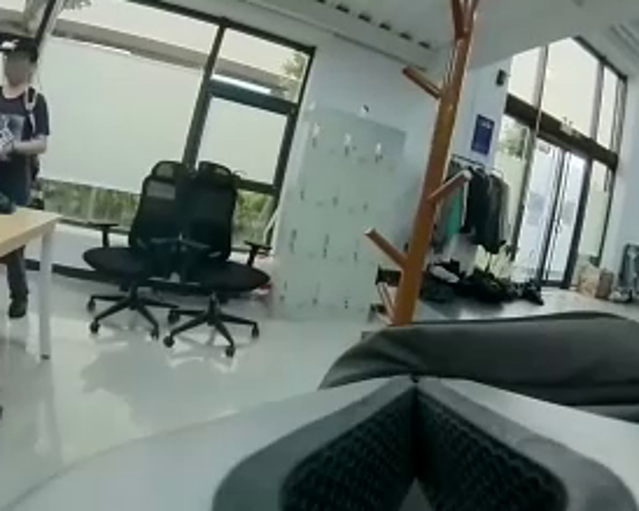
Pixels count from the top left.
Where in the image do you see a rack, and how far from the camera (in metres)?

column 451, row 120, 0.5 metres

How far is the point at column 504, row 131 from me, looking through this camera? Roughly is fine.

roughly 4.0 metres

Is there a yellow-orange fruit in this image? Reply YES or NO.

NO

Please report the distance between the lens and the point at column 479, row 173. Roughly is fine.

roughly 3.3 metres

